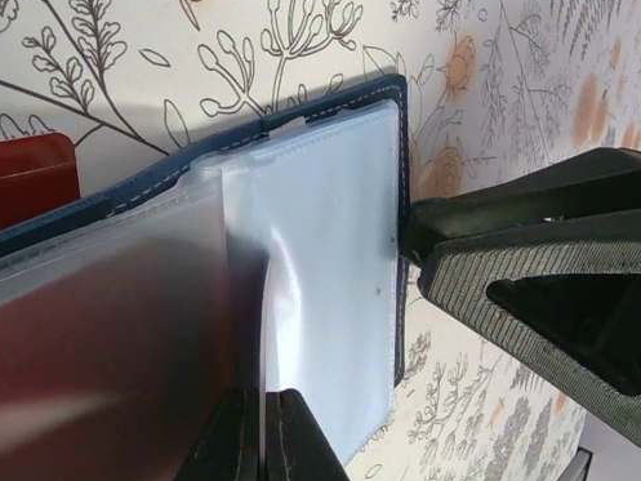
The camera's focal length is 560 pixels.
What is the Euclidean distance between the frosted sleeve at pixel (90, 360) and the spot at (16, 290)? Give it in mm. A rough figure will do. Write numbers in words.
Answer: Twenty millimetres
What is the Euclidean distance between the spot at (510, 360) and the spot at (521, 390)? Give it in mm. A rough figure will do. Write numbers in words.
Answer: Fifty millimetres
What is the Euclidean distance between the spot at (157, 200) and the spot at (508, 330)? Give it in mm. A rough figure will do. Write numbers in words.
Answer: One hundred two millimetres
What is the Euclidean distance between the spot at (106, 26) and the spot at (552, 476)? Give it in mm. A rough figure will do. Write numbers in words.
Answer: Five hundred seventy-five millimetres
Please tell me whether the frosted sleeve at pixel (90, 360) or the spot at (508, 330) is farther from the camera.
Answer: The spot at (508, 330)
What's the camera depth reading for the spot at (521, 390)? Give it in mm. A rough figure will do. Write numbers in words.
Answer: Three hundred sixty-one millimetres
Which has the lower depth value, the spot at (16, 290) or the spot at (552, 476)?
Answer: The spot at (16, 290)
